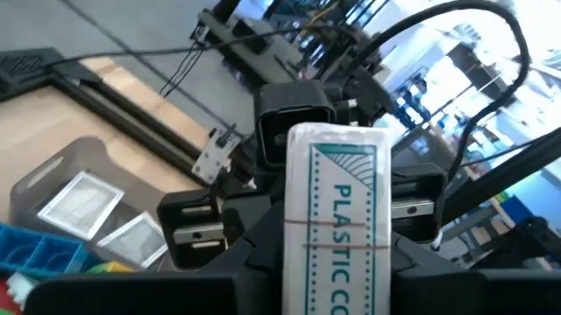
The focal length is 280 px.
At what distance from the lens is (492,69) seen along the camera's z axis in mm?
4104

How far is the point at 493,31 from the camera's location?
399.7 cm

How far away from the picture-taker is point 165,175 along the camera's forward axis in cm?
53.2

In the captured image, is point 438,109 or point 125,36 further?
point 438,109

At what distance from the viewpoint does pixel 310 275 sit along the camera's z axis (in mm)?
60

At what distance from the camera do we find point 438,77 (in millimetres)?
4421

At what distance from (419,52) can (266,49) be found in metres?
4.375

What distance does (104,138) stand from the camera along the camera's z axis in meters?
0.493

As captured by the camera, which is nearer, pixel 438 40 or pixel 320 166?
pixel 320 166

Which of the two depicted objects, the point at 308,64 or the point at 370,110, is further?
the point at 308,64

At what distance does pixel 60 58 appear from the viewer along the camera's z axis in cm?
52.1

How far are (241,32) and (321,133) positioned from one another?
0.907 metres

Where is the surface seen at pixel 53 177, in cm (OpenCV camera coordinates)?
(-29.4, 2.1, 36.0)

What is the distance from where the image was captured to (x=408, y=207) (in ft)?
0.610

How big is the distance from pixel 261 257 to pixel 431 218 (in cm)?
16.9

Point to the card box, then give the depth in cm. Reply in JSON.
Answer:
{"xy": [338, 213], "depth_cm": 6.2}

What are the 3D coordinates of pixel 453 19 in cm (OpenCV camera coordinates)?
(253.4, -209.4, 416.9)

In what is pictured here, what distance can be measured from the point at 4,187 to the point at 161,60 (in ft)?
7.914
